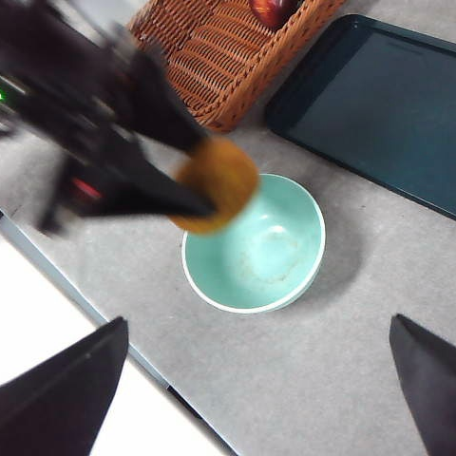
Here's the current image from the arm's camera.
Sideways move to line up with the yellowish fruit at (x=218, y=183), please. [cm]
left: 2.6
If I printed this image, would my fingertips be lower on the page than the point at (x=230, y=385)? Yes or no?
No.
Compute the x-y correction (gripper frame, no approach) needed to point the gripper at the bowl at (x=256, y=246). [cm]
left: 0.4 / down: 8.9
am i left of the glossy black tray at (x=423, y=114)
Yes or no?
Yes.
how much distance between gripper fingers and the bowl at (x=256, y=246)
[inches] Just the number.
10.8
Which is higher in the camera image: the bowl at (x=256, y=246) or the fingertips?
The bowl at (x=256, y=246).
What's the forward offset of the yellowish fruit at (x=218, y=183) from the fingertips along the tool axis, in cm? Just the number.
14.8
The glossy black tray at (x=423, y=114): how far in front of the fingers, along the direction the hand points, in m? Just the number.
0.305
